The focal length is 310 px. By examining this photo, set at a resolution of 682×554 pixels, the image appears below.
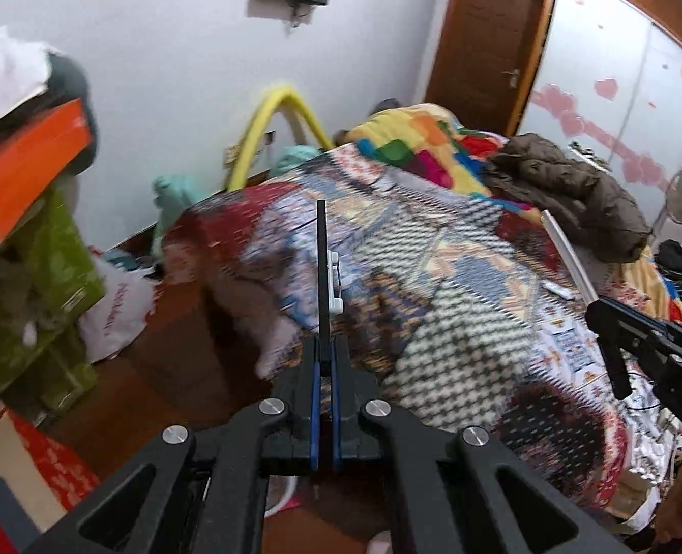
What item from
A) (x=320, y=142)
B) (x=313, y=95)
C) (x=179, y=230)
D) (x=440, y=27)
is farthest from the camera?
(x=440, y=27)

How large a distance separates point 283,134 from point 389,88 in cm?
125.9

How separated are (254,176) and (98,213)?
778mm

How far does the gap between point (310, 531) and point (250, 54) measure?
1.590 meters

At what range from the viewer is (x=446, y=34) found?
216.5 centimetres

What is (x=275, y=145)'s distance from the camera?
1.465 m

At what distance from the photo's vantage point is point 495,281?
1.803 feet

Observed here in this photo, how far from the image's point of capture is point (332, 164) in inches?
31.92

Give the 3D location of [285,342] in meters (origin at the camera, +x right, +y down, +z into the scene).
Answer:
(-0.082, 0.099, 0.455)

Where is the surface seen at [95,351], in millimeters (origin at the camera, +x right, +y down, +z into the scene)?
(-704, 223, 677)

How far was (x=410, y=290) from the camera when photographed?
0.493 metres

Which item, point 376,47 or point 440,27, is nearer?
point 376,47

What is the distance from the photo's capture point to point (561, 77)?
4.773 feet

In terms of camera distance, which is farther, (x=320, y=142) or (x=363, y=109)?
(x=363, y=109)

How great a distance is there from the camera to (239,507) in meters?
0.046

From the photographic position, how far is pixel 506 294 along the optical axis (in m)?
0.528

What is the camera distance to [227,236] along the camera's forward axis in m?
0.506

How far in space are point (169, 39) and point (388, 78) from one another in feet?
6.042

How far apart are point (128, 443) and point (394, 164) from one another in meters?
1.079

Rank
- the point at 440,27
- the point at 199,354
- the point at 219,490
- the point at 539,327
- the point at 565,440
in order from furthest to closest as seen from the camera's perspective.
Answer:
the point at 440,27
the point at 199,354
the point at 539,327
the point at 565,440
the point at 219,490

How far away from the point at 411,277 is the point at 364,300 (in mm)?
104

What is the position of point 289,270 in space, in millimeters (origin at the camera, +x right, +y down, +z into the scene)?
(-76, -9, 457)

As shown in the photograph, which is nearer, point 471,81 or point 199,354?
point 199,354
